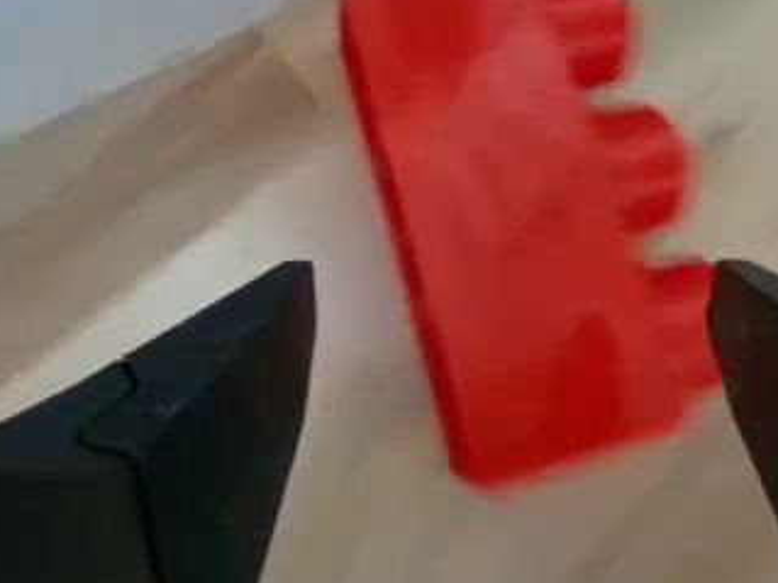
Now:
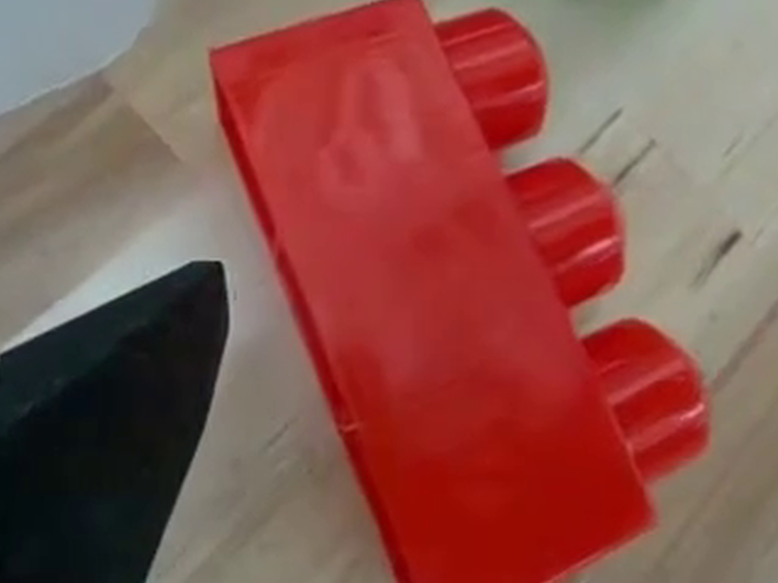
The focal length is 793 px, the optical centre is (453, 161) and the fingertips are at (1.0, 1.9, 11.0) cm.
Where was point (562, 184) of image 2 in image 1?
[639, 124]
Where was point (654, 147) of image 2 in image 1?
[753, 105]
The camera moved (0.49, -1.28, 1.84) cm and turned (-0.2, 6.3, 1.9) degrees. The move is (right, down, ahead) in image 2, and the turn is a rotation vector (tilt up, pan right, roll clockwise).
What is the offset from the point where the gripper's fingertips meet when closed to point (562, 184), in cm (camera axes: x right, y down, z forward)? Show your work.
Match in image 1: (639, 124)
Lens distortion: small
Corrected for the turn = (639, 124) rotated by (0.2, -6.3, -1.9) degrees = (548, 117)
Shift in y = 117 - 184 = -67 px
Pixels from centre = 117 - 161 = -44 px
Depth = (focal length * move down - pixels from centre * move ahead) / shift = (793 * (-1.28) - (-44) * 1.84) / (-67) = (-1015.04 - (-80.96)) / (-67) = -934.08 / (-67) = 13.9 cm
Right of the camera = (x - centre x) * depth / focal length = (562 - 453) * 13.9 / 793 = 1.9 cm
Down from the camera = (y - centre y) * depth / focal length = (184 - 161) * 13.9 / 793 = 0.4 cm
Offset = (right, down, depth) - fingertips = (1.9, 0.4, 13.9) - (1.0, 1.9, 11.0) = (0.9, -1.5, 2.9) cm
Would closing now pinch that exact spot? no
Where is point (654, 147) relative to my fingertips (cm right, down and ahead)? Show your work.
Match in image 1: (753, 105)
Lens distortion: small
Corrected for the turn = (753, 105) rotated by (0.2, -6.3, -1.9) degrees = (655, 96)
Shift in y = 96 - 147 = -51 px
Pixels from centre = 96 - 161 = -65 px
Depth = (focal length * move down - pixels from centre * move ahead) / shift = (793 * (-1.28) - (-65) * 1.84) / (-51) = (-1015.04 - (-119.6)) / (-51) = -895.44 / (-51) = 17.6 cm
Right of the camera = (x - centre x) * depth / focal length = (654 - 453) * 17.6 / 793 = 4.5 cm
Down from the camera = (y - centre y) * depth / focal length = (147 - 161) * 17.6 / 793 = -0.3 cm
Offset = (right, down, depth) - fingertips = (4.5, -0.3, 17.6) - (1.0, 1.9, 11.0) = (3.5, -2.2, 6.6) cm
Would closing now pinch that exact spot? no
